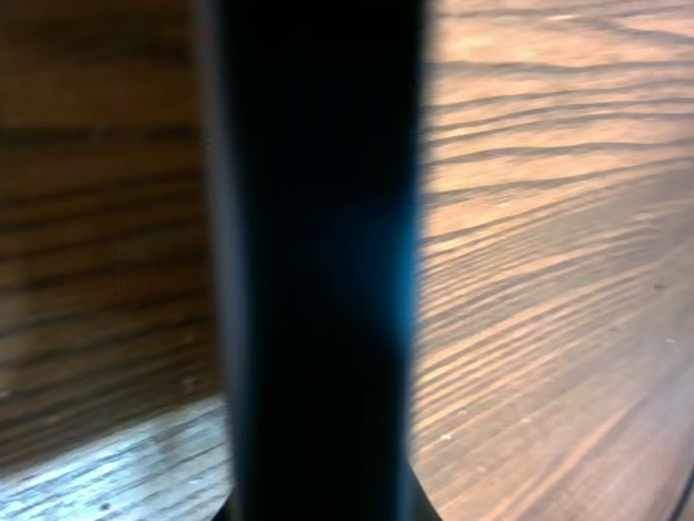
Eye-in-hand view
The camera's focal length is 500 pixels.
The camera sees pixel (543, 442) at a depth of 7.8 inches.
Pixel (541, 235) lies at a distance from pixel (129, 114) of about 5.0 inches.
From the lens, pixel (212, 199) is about 3.6 inches away.
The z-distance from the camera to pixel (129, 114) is 3.1 inches.
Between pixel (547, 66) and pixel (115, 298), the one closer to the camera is pixel (115, 298).
